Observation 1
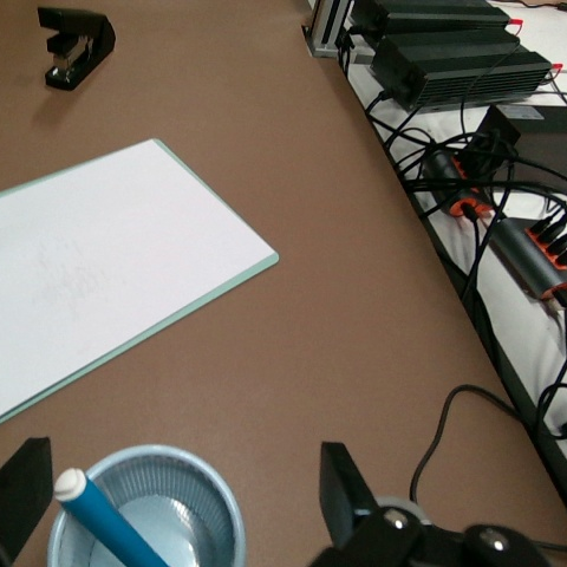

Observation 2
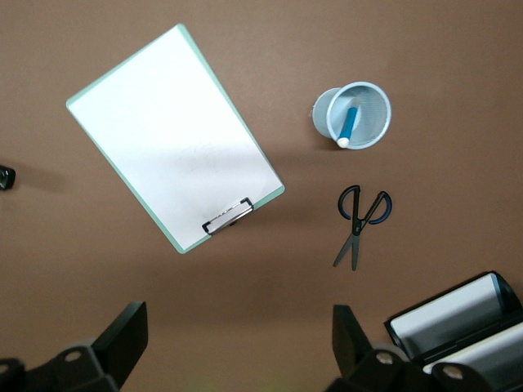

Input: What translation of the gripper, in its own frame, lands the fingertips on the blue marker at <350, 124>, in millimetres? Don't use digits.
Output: right one hundred thirty-seven millimetres, up one hundred twenty-nine millimetres, forward two hundred ninety-nine millimetres
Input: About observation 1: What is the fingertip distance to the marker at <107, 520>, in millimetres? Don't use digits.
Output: eighty-one millimetres
